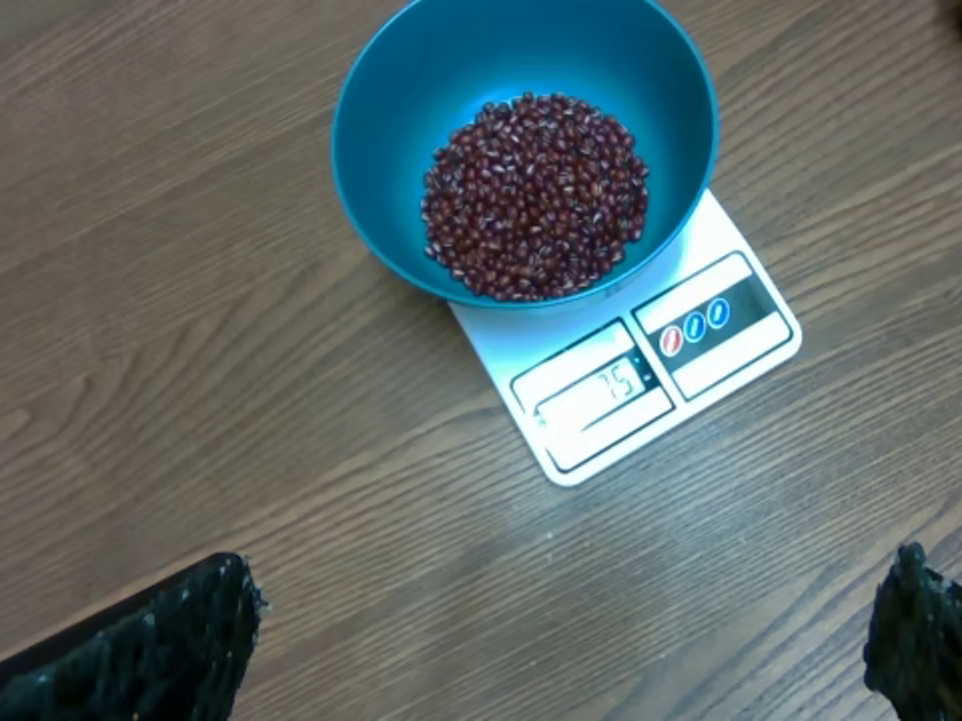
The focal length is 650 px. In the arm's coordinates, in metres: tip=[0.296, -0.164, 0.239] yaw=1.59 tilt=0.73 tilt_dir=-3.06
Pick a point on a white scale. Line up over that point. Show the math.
White scale: pixel (608, 363)
Going straight down, the gripper lands at: (594, 561)
Error right in the picture ≈ 0.007 m
Error up in the picture ≈ 0.098 m
Picture right, in the arm's axes = (cos(yaw), sin(yaw)) = (cos(1.59), sin(1.59)) = (-0.019, 1.000)
Picture up, in the arm's axes = (-sin(yaw), cos(yaw)) = (-1.000, -0.019)
Move = error right · picture right + error up · picture up = 0.007 · (-0.019, 1.000) + 0.098 · (-1.000, -0.019) = (-0.098, 0.005) m
New position = tip + move = (0.296, -0.164) + (-0.098, 0.005) = (0.198, -0.159) m
Length of the move = √((-0.098)² + 0.005²) = 0.098 m
Lined up to begin with (within 0.02 m)? 0.098 ≥ 0.02, so no
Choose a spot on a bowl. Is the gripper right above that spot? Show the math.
Bowl: pixel (461, 53)
Going straight down, the gripper lands at: (594, 561)
Error right in the picture ≈ -0.066 m
Error up in the picture ≈ 0.246 m
Picture right, in the arm's axes = (cos(yaw), sin(yaw)) = (cos(1.59), sin(1.59)) = (-0.019, 1.000)
Picture up, in the arm's axes = (-sin(yaw), cos(yaw)) = (-1.000, -0.019)
Move = error right · picture right + error up · picture up = -0.066 · (-0.019, 1.000) + 0.246 · (-1.000, -0.019) = (-0.245, -0.071) m
New position = tip + move = (0.296, -0.164) + (-0.245, -0.071) = (0.051, -0.235) m
Length of the move = √((-0.245)² + (-0.071)²) = 0.255 m
Lined up (within 0.02 m)? 0.255 ≥ 0.02, so no
